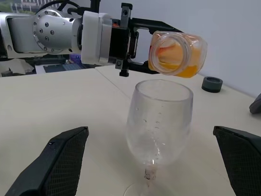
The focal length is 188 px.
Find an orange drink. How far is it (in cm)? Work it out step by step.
Pixel: (191, 60)
Opposite edges: (150, 49), (205, 58)
Size in pixels = √((205 − 150)² + (58 − 49)²) = 56 px
Physical size ≈ 6.5 cm
Depth = focal length × physical size ÷ size in pixels = 188 × 6.5 ÷ 56 = 21.8 cm
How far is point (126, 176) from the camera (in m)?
0.301
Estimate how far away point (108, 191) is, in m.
0.275
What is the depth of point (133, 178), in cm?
29.8
